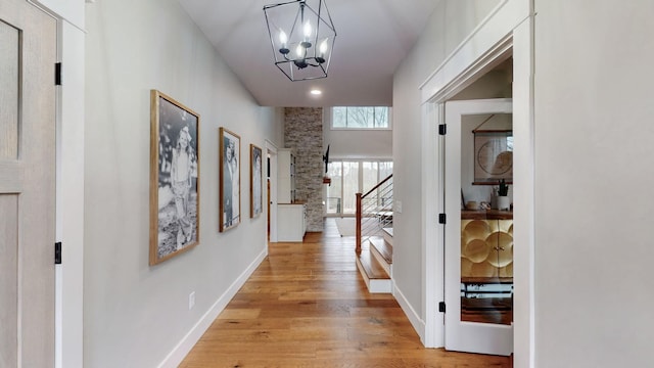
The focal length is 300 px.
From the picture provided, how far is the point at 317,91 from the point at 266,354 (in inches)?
124

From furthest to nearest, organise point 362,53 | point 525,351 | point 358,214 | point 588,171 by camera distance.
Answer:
point 358,214 > point 362,53 > point 525,351 > point 588,171

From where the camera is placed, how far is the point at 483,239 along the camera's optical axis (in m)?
2.41

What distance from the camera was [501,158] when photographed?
238 centimetres

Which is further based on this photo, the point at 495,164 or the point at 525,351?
the point at 495,164

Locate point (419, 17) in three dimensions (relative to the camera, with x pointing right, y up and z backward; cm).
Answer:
(71, 127, -225)

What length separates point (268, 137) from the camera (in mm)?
5480

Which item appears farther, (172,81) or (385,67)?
(385,67)

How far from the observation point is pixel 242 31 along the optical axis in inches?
97.0

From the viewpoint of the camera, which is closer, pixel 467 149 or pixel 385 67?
pixel 467 149

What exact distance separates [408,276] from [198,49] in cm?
275

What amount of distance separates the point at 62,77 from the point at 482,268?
2850mm

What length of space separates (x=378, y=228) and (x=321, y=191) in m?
2.39

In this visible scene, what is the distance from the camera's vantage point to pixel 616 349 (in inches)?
34.5

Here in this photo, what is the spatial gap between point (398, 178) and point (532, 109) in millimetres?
2058

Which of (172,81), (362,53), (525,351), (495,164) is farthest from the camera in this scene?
(362,53)

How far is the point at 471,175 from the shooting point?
2381 millimetres

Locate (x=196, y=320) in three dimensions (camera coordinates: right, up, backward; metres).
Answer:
(-1.07, -1.12, -2.43)

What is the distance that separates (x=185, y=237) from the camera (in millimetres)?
2141

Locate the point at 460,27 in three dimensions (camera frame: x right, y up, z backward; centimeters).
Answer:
(81, 96, -180)

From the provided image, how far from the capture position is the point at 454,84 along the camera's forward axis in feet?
6.40

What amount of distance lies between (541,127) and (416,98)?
1539mm

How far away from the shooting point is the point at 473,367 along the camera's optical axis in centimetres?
210
